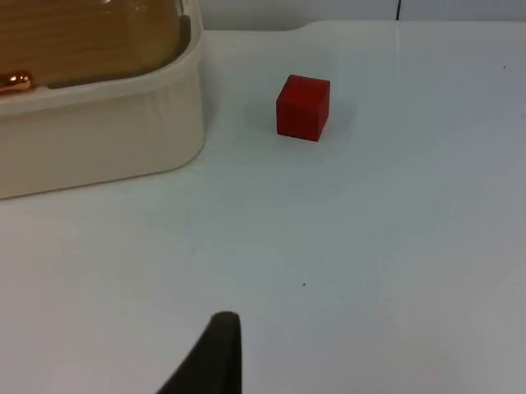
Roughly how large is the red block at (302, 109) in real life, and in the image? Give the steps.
True size ≈ 6.6 cm
Edge pixels: (298, 137), (307, 78)
Apparent size = √((307 − 298)² + (137 − 78)²) = 60 px
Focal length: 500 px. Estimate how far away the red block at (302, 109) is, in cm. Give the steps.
Distance from the camera = focal length × true size ÷ apparent size = 500 × 6.6 ÷ 60 = 55.0 cm
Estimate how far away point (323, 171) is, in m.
0.54
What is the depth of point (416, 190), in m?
0.51
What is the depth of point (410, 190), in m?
0.51
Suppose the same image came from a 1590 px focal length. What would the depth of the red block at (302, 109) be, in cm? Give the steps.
Distance from the camera = focal length × true size ÷ apparent size = 1590 × 6.6 ÷ 60 = 174.9 cm
